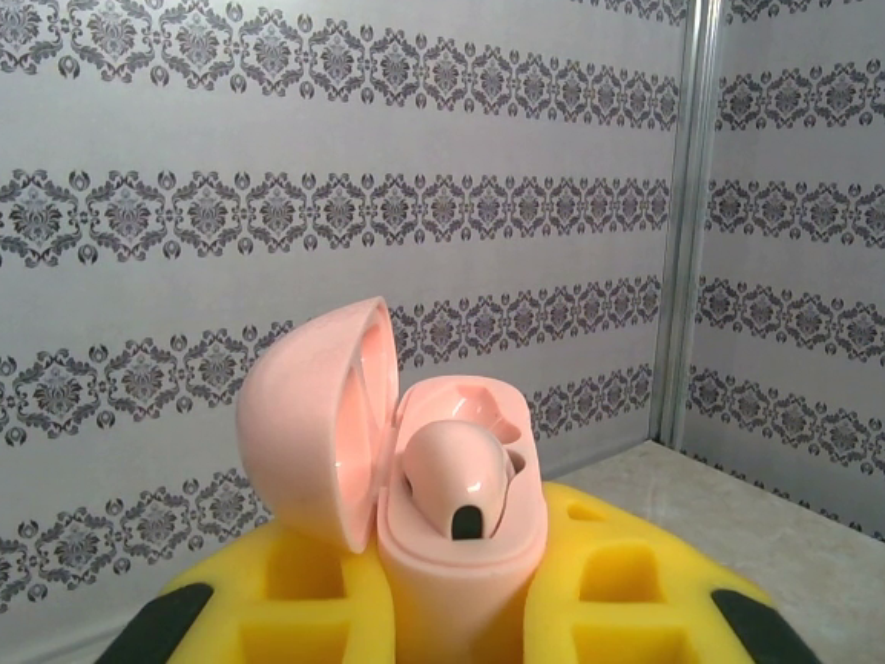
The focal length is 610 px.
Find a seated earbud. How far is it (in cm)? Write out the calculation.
Location: (459, 471)
Endpoints: (438, 531), (470, 424)
Span in pixels = sqrt((470 - 438)^2 + (531 - 424)^2) = 112 px
True span: about 1.3 cm
Depth = focal length * true span / span in pixels = 610 * 1.3 / 112 = 7.1 cm
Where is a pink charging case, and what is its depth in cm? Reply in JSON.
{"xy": [322, 430], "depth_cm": 6.2}
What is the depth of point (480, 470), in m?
0.068
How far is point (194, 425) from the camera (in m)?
0.526
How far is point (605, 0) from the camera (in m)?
0.717
